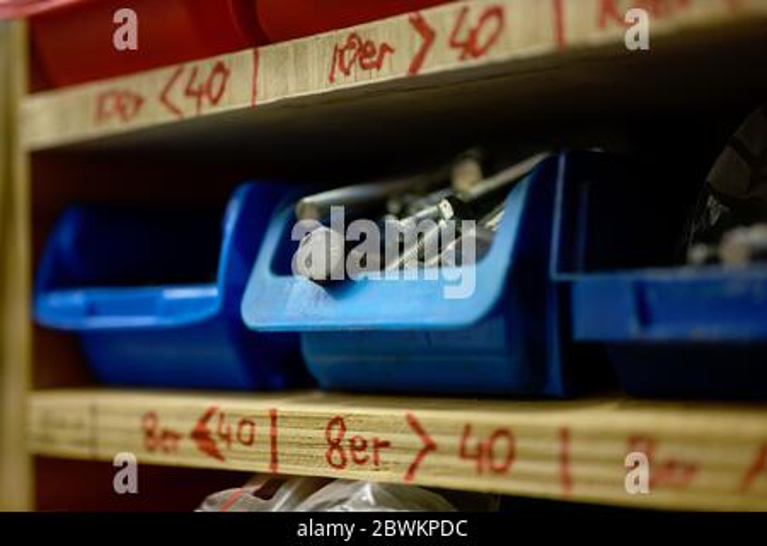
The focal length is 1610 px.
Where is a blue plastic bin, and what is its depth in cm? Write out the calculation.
Pixel: (426, 318)
Edge pixels: (249, 325), (556, 304)
Span in the image = sqrt((556 - 249)^2 + (325 - 304)^2) = 308 px
Physical span ≈ 9.8 cm
Depth = focal length * physical span / span in the image = 1610 * 9.8 / 308 = 51.2 cm
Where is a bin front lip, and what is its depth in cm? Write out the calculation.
Pixel: (121, 316)
Edge pixels: (34, 311), (220, 304)
Span in the image = sqrt((220 - 34)^2 + (311 - 304)^2) = 186 px
Physical span ≈ 7.1 cm
Depth = focal length * physical span / span in the image = 1610 * 7.1 / 186 = 61.5 cm
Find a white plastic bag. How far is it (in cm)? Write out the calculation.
Pixel: (324, 497)
Edge pixels: (208, 497), (454, 507)
Span in the image = sqrt((454 - 208)^2 + (507 - 497)^2) = 246 px
Physical span ≈ 8.6 cm
Depth = focal length * physical span / span in the image = 1610 * 8.6 / 246 = 56.3 cm
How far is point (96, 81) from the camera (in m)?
0.615
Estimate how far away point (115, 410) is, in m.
0.591
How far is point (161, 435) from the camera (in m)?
0.574
